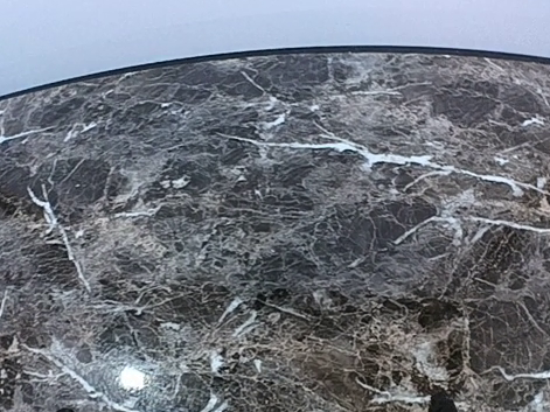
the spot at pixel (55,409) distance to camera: 26.3 centimetres
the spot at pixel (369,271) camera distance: 28.7 centimetres
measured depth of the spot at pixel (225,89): 40.9 centimetres
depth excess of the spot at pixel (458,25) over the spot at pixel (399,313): 12.4 centimetres
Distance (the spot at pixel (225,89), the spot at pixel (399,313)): 28.1 centimetres
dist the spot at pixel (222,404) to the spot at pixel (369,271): 14.3 centimetres
